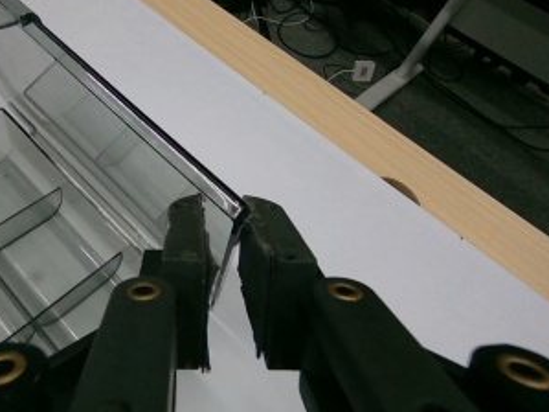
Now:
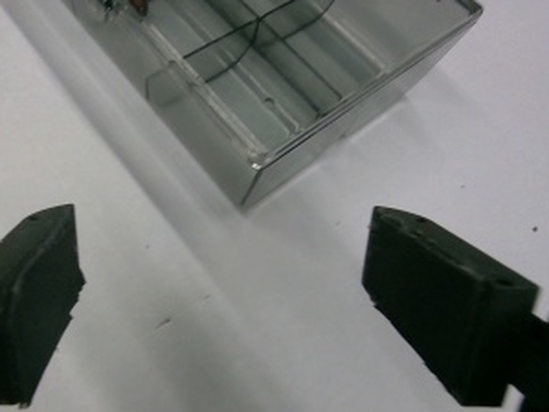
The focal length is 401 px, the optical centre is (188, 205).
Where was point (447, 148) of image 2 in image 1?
[218, 398]
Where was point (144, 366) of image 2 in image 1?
out of view
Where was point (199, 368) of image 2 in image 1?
out of view
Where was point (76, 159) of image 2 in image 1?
out of view
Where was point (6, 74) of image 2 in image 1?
out of view
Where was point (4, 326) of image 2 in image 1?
on the gripper
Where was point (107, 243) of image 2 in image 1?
out of view
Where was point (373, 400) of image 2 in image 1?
out of view
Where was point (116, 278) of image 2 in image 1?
out of view
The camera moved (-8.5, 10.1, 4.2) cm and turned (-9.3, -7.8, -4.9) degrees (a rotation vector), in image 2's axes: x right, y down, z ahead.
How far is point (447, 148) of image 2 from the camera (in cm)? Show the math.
Match in image 1: (218, 398)
Lens distortion: small
Corrected for the turn = (218, 398) rotated by (9.3, 7.8, 4.9) degrees = (257, 329)
Parallax in x = 257 - 447 = -190 px
Pixels from centre = 257 - 188 = 69 px
Depth = (focal length * move right - pixels from centre * move ahead) / parallax = (401 * (-8.5) - 69 * 4.2) / (-190) = (-3408.5 - 289.8) / (-190) = -3698.3 / (-190) = 19.5 cm
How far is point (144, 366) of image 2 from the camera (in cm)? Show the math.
Match in image 1: out of view, so can't triangulate
Estimated depth ~ 14.3 cm
